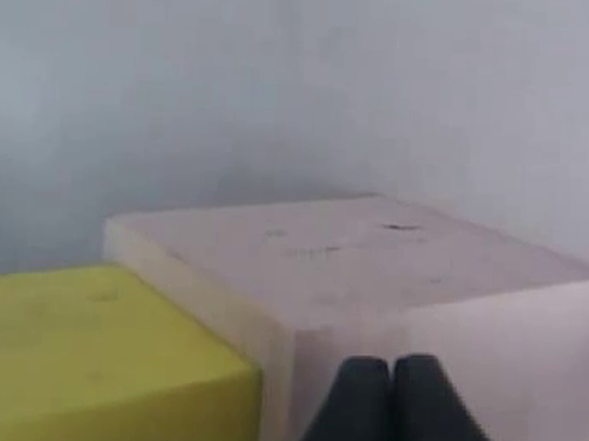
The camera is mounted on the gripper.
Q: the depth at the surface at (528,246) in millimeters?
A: 188 mm.
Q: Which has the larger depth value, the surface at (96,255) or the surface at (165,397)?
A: The surface at (96,255).
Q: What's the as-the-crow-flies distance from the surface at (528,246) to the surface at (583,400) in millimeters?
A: 35 mm.
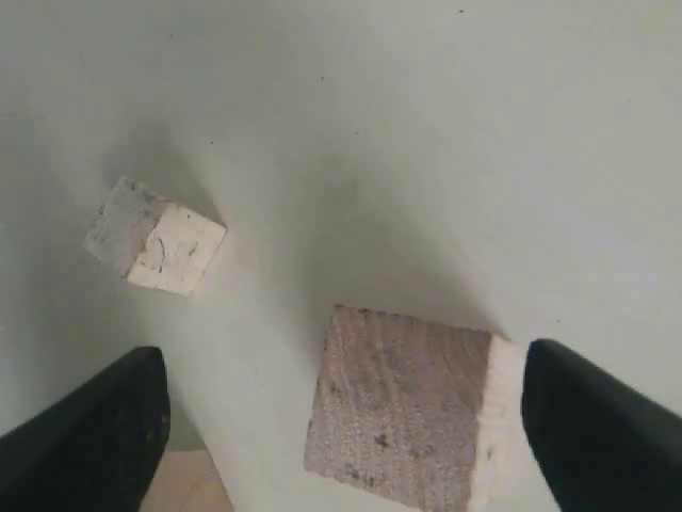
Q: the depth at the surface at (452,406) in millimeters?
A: 146 mm.
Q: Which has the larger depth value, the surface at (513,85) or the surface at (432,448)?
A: The surface at (513,85).
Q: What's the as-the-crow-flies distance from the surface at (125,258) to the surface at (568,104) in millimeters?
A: 197 mm.
